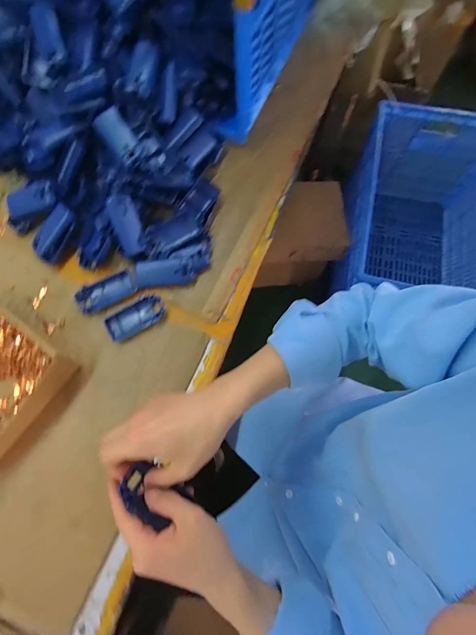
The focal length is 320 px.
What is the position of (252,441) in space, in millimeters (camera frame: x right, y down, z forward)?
(26, 228, 582)

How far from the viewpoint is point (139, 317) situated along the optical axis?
0.51m

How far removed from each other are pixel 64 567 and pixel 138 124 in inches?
25.84

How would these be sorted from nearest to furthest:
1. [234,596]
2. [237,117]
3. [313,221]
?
[234,596], [237,117], [313,221]

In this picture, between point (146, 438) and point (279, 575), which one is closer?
point (146, 438)

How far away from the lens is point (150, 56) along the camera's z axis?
1.635ft

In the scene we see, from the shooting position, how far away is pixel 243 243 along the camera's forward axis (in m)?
0.56

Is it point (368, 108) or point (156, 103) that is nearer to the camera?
point (156, 103)

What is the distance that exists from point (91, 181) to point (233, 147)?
26.8 cm

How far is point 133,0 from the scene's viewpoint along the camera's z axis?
46.9 cm

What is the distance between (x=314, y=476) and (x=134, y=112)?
2.071ft

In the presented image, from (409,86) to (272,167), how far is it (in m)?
0.95

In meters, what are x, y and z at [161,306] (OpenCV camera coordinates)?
(-0.125, -0.019, 0.517)

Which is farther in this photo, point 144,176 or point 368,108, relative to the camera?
point 368,108

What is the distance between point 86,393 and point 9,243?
31.4 centimetres

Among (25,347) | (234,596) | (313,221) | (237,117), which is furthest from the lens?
(313,221)

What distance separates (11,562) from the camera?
42.3cm

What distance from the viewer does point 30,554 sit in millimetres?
425

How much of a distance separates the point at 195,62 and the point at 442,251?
51.11 inches

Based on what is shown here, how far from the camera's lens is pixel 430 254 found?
139.5 cm

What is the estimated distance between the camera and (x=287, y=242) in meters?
1.07

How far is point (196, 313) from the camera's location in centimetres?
51.7

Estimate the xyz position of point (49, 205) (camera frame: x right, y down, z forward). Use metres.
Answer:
(-0.309, -0.184, 0.521)
